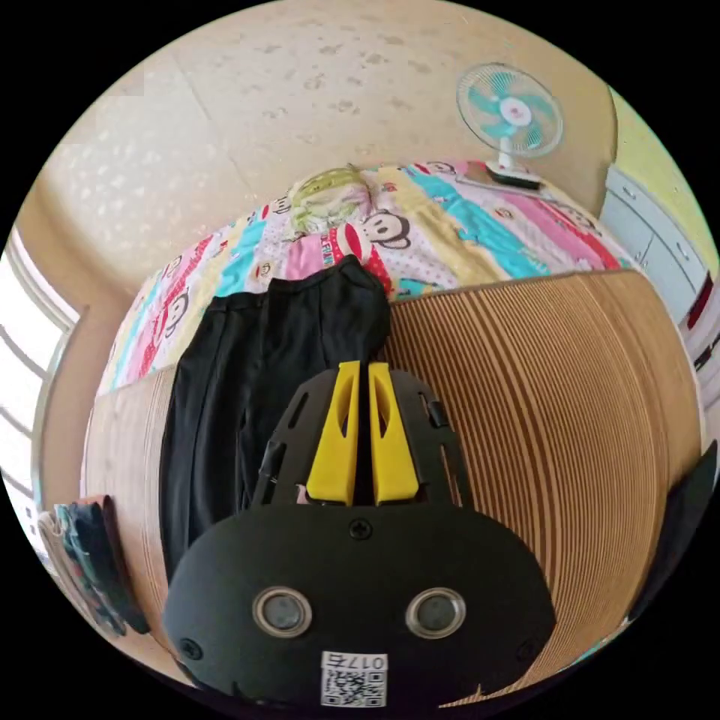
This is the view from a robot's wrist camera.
### How far is pixel 492,472 from me, looking through this camera? (Unit: cm)
21.0 cm

### How far is pixel 217,413 from me, looking through this camera? (Unit: cm)
30.2 cm

### How far is pixel 415,250 from me, looking through this camera? (Unit: cm)
38.2 cm

### How far is pixel 181,311 from me, looking through this camera? (Unit: cm)
51.5 cm

